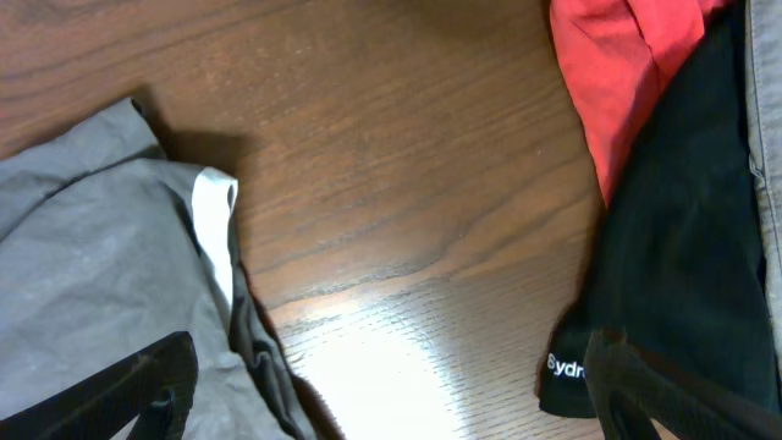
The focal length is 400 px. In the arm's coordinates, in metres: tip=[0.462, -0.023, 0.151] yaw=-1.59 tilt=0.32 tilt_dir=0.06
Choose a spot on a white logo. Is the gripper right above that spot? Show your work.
White logo: pixel (571, 368)
Where the gripper would land: (394, 246)
Offset right in the picture ≈ 0.113 m
Offset up in the picture ≈ -0.076 m
Picture right, in the arm's axes = (cos(yaw), sin(yaw)) = (cos(-1.59), sin(-1.59)) = (-0.019, -1.000)
Picture up, in the arm's axes = (-sin(yaw), cos(yaw)) = (1.000, -0.019)
Move = offset right × picture right + offset up × picture up = 0.113 × (-0.019, -1.000) + (-0.076) × (1.000, -0.019) = (-0.078, -0.112) m
New position = tip + move = (0.462, -0.023) + (-0.078, -0.112) = (0.384, -0.135) m
Length of the move = √((-0.078)² + (-0.112)²) = 0.136 m
Lined up (within 0.02 m)? 0.136 ≥ 0.02, so no
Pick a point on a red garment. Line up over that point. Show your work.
Red garment: pixel (626, 40)
Where the gripper would land: (394, 246)
Offset right in the picture ≈ 0.132 m
Offset up in the picture ≈ 0.124 m
Picture right, in the arm's axes = (cos(yaw), sin(yaw)) = (cos(-1.59), sin(-1.59)) = (-0.019, -1.000)
Picture up, in the arm's axes = (-sin(yaw), cos(yaw)) = (1.000, -0.019)
Move = offset right × picture right + offset up × picture up = 0.132 × (-0.019, -1.000) + 0.124 × (1.000, -0.019) = (0.121, -0.134) m
New position = tip + move = (0.462, -0.023) + (0.121, -0.134) = (0.583, -0.157) m
Length of the move = √(0.121² + (-0.134)²) = 0.181 m
Lined up already (within 0.02 m)? 0.181 ≥ 0.02, so no
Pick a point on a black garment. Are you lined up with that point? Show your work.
Black garment: pixel (672, 292)
Where the gripper would land: (394, 246)
Offset right in the picture ≈ 0.169 m
Offset up in the picture ≈ -0.024 m
Picture right, in the arm's axes = (cos(yaw), sin(yaw)) = (cos(-1.59), sin(-1.59)) = (-0.019, -1.000)
Picture up, in the arm's axes = (-sin(yaw), cos(yaw)) = (1.000, -0.019)
Move = offset right × picture right + offset up × picture up = 0.169 × (-0.019, -1.000) + (-0.024) × (1.000, -0.019) = (-0.027, -0.169) m
New position = tip + move = (0.462, -0.023) + (-0.027, -0.169) = (0.435, -0.192) m
Length of the move = √((-0.027)² + (-0.169)²) = 0.171 m
Lined up (within 0.02 m)? 0.171 ≥ 0.02, so no
